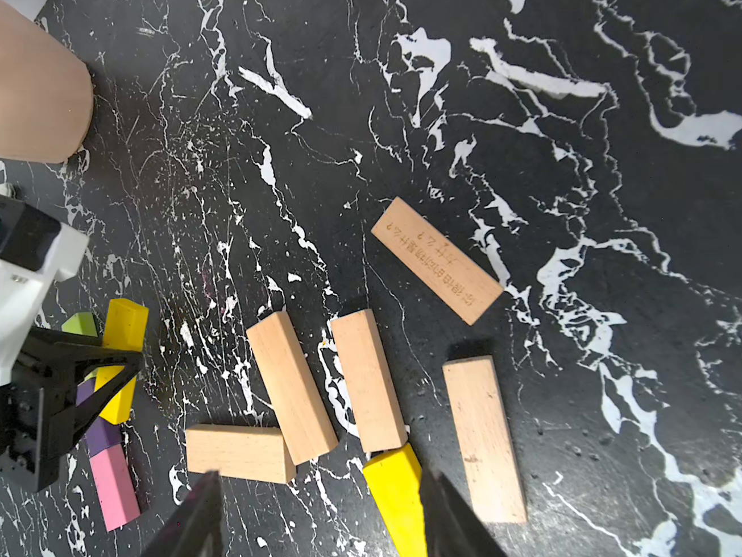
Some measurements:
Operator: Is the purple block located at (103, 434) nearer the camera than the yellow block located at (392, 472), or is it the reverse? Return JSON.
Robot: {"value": "yellow block"}
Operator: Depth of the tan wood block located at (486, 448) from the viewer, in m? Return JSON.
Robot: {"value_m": 0.20}
